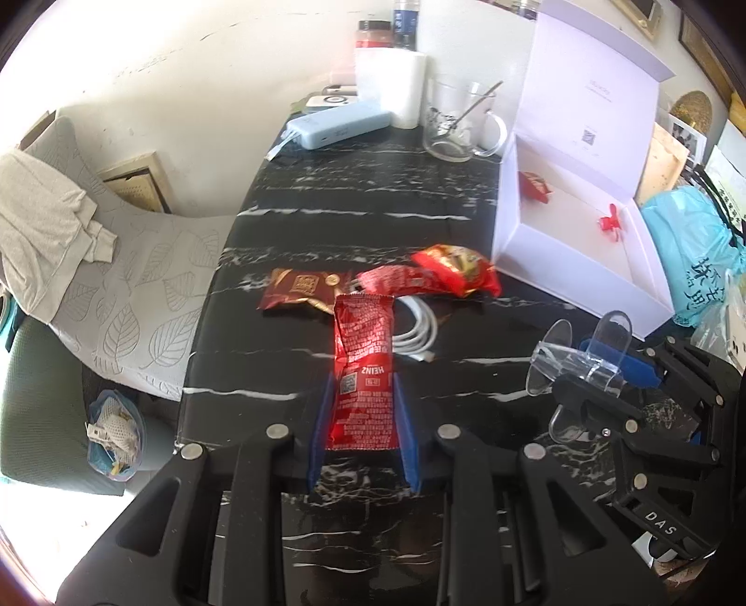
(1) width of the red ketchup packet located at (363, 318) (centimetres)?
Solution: Approx. 2.5 cm.
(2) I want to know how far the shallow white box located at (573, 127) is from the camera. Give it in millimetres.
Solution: Approx. 266 mm.
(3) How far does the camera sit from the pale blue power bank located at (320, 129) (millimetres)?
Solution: Approx. 330 mm.
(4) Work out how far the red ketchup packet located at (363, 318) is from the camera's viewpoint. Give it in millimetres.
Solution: Approx. 134 mm.
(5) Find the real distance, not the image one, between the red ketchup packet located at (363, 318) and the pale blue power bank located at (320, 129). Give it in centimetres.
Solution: Approx. 31.2 cm.
